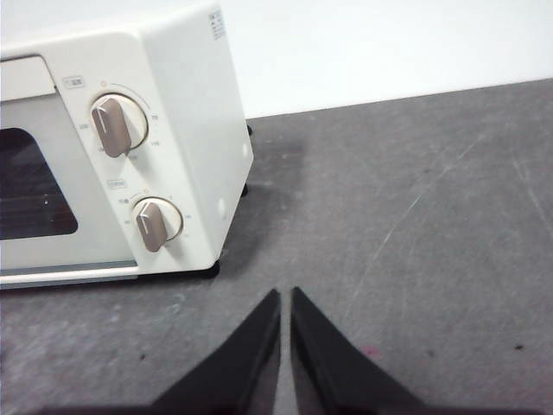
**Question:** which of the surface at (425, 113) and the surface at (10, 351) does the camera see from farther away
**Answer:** The surface at (425, 113)

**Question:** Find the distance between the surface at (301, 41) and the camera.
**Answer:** 621mm

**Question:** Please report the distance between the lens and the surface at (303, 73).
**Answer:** 649mm

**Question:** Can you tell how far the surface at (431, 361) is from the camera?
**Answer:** 240mm

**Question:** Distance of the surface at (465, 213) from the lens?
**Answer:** 366mm

